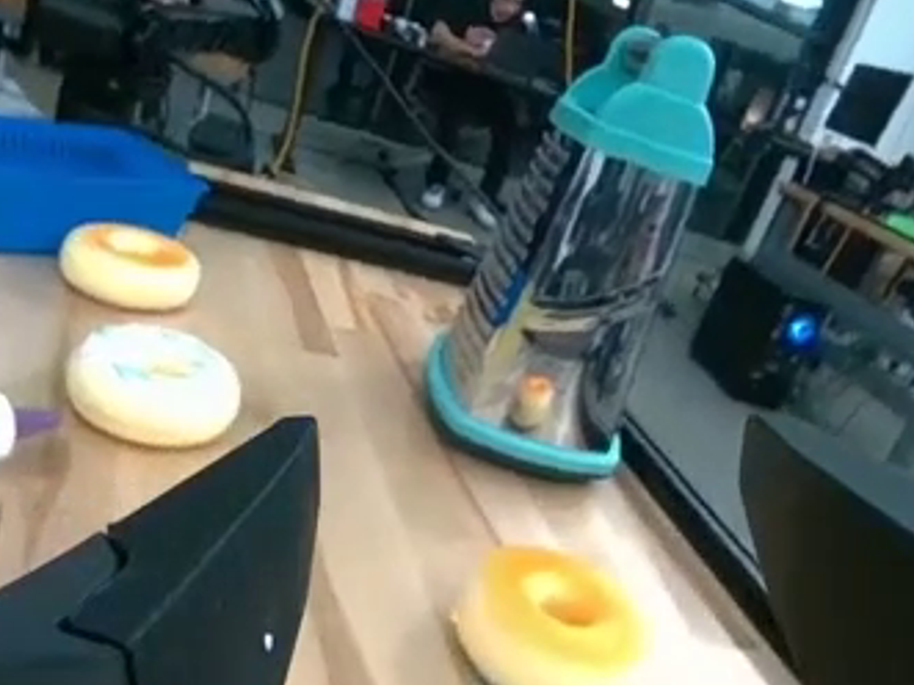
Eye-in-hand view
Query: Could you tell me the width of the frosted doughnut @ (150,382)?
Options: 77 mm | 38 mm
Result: 77 mm
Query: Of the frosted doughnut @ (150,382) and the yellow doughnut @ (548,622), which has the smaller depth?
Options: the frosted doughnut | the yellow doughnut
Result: the yellow doughnut
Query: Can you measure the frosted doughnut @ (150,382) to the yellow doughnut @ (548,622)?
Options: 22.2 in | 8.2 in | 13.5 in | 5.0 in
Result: 8.2 in
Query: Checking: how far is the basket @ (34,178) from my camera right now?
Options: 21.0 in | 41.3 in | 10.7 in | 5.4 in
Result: 21.0 in
